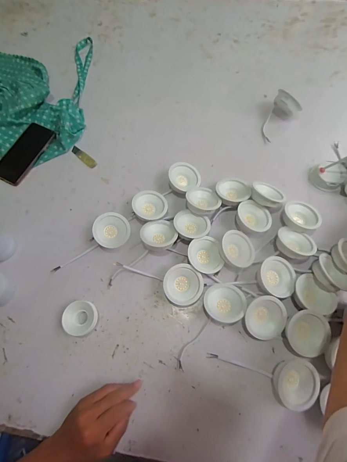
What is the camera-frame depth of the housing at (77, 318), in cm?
43.7
